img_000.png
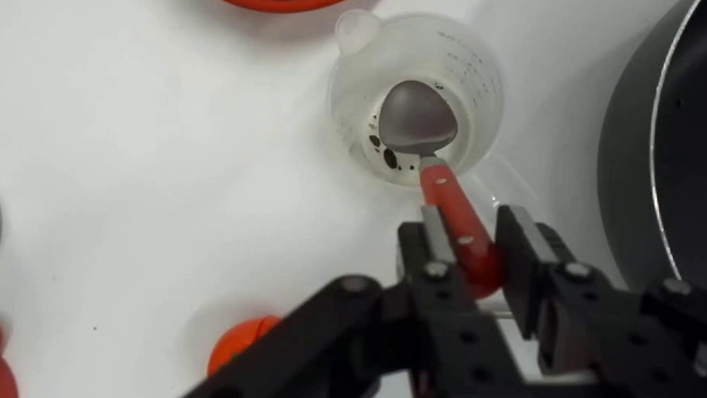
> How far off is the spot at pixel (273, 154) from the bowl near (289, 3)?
9.3 cm
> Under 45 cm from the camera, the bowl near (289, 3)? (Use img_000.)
yes
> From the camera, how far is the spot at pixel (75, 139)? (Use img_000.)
37.1 cm
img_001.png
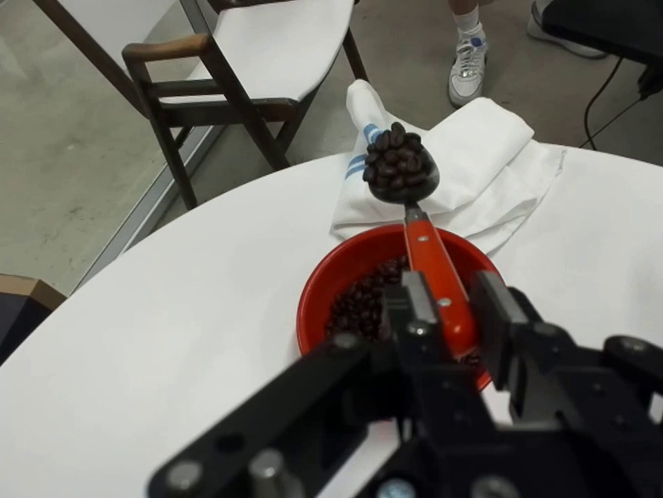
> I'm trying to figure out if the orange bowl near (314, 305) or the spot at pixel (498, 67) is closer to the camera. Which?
the orange bowl near (314, 305)
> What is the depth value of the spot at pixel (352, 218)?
49.0 cm
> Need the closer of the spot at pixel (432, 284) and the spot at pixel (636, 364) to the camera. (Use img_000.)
the spot at pixel (636, 364)
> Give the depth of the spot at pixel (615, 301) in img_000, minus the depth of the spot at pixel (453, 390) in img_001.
2.0 cm
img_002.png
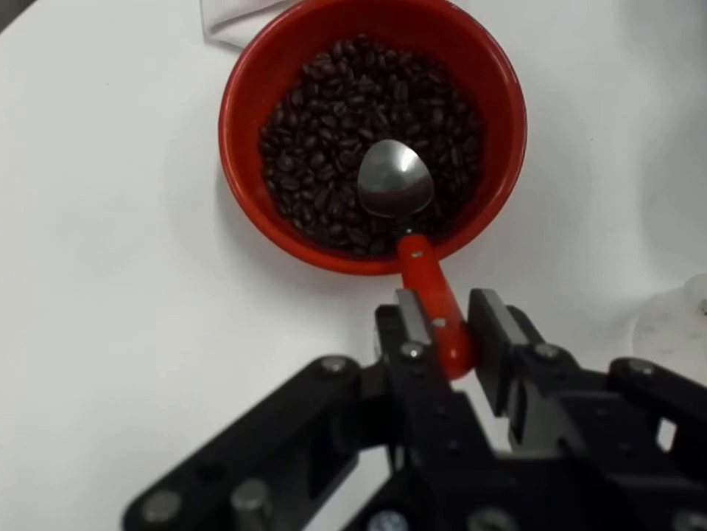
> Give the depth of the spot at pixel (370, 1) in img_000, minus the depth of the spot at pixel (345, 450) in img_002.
22.7 cm
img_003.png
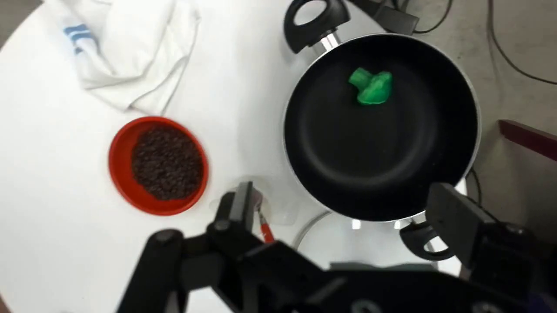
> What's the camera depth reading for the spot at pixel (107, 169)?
55.7 cm
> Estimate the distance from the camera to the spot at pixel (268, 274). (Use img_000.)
35.2 cm
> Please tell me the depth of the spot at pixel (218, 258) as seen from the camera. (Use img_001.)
51.9 cm
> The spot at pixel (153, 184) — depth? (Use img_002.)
33.6 cm
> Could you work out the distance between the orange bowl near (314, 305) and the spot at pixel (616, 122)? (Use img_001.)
133.4 cm
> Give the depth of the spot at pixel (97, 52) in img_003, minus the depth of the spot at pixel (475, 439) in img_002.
39.4 cm
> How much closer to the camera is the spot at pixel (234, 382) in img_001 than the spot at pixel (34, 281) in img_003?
18.1 cm
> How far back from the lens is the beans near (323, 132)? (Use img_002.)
30.2 cm
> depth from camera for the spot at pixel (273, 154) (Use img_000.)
35.4 cm
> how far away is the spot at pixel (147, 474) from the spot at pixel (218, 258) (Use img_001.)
20.4 cm
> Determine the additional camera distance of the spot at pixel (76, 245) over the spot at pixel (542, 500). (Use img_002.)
24.4 cm
